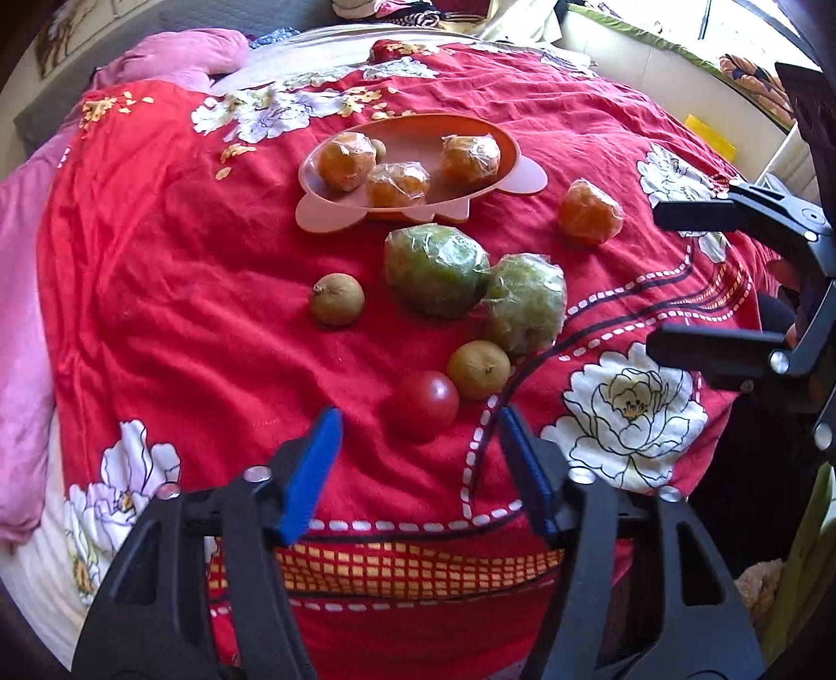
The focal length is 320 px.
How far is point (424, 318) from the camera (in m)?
0.158
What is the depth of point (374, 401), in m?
0.134
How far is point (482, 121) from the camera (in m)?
0.217
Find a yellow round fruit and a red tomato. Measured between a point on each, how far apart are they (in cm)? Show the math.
Yellow round fruit: at (477, 366), depth ≈ 13.3 cm
Red tomato: at (425, 400), depth ≈ 12.6 cm
Offset across the image ≈ 2.5 cm
Depth offset = 13.3 - 12.6 = 0.7 cm
Straight-line distance = sqrt(offset across the image^2 + depth offset^2) = sqrt(2.5^2 + 0.7^2) = 2.6 cm
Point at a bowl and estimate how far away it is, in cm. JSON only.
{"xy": [410, 138], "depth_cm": 23.2}
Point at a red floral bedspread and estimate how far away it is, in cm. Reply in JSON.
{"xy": [178, 265], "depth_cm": 17.7}
